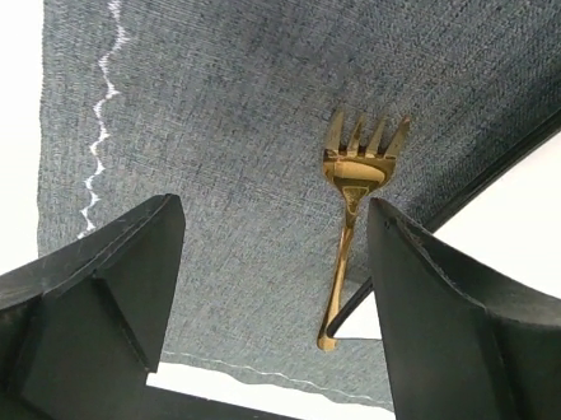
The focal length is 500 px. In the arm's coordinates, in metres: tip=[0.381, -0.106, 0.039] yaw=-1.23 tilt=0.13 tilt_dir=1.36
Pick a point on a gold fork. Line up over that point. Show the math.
Gold fork: at (353, 189)
Going straight down, the gripper lands at: (282, 147)
Offset right in the picture ~ 0.025 m
Offset up in the picture ~ -0.014 m
Picture right, in the arm's axes = (cos(yaw), sin(yaw)) = (cos(-1.23), sin(-1.23)) = (0.334, -0.942)
Picture up, in the arm's axes = (-sin(yaw), cos(yaw)) = (0.942, 0.334)
Move = offset right * picture right + offset up * picture up = 0.025 * (0.334, -0.942) + (-0.014) * (0.942, 0.334) = (-0.005, -0.028) m
Goal = tip + move = (0.381, -0.106) + (-0.005, -0.028) = (0.376, -0.134) m
Length of the move = sqrt((-0.005)**2 + (-0.028)**2) = 0.028 m
Lined up before moving (within 0.02 m)? 0.028 >= 0.02, so no
